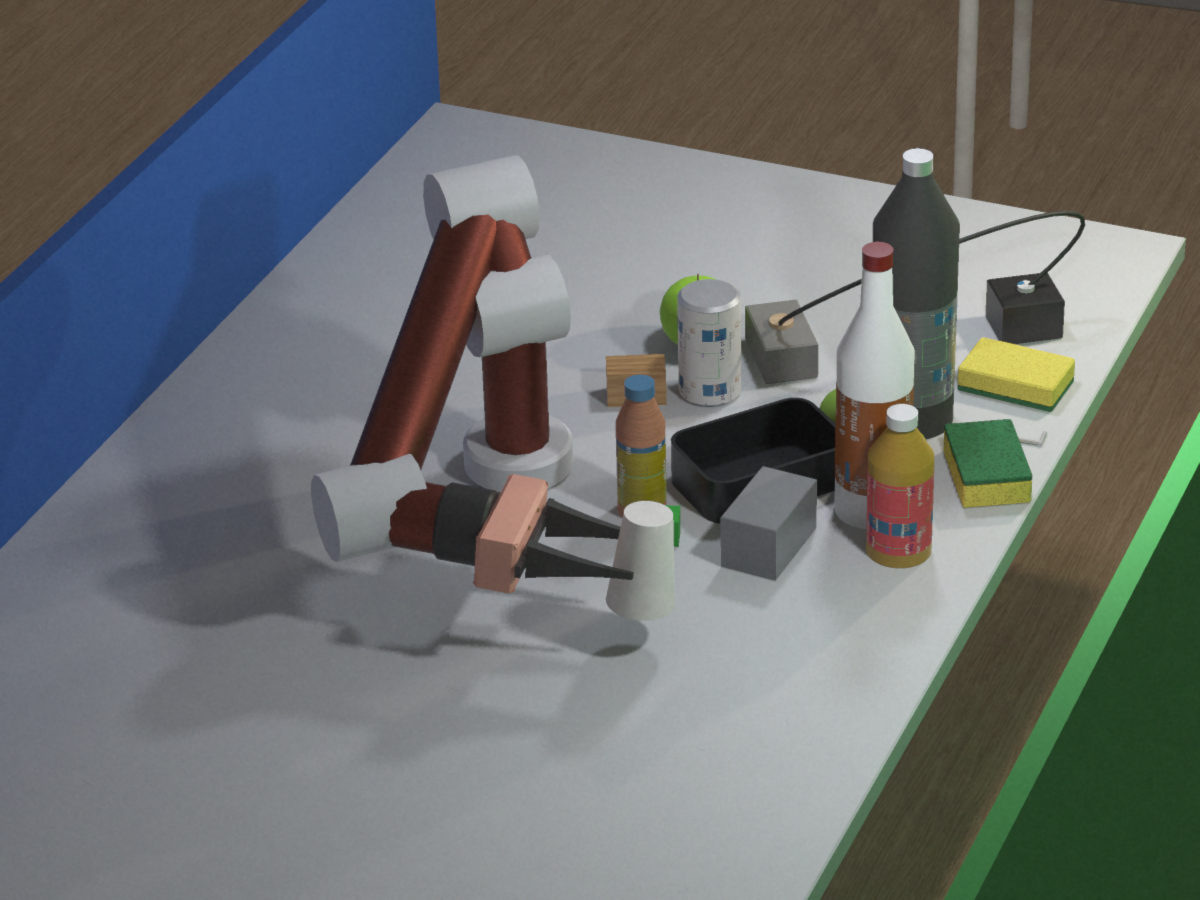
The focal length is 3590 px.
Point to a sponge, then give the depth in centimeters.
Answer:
(987, 463), 361.8 centimeters

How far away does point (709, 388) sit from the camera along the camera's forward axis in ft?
12.347

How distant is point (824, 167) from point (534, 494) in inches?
88.31

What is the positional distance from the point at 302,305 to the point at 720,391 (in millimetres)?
511

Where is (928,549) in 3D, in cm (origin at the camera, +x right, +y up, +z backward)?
(32.3, -9.8, -353.3)

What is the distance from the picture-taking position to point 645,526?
10.967 ft

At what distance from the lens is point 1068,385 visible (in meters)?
3.789

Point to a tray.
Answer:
(750, 446)

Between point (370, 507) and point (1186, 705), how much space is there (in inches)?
31.08

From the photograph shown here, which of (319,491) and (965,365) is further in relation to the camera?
(965,365)

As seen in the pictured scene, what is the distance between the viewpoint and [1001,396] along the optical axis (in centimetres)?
377.4

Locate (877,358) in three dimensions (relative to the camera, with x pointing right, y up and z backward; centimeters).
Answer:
(26.9, 8.9, -347.9)

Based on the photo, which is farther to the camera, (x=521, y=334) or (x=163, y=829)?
(x=521, y=334)

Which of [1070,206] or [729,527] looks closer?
[729,527]

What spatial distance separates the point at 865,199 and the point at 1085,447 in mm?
879

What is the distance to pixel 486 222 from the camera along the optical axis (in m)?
3.566

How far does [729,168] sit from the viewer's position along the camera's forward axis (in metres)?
4.213

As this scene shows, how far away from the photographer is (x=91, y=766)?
3295mm

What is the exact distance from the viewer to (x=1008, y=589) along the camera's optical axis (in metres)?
4.622
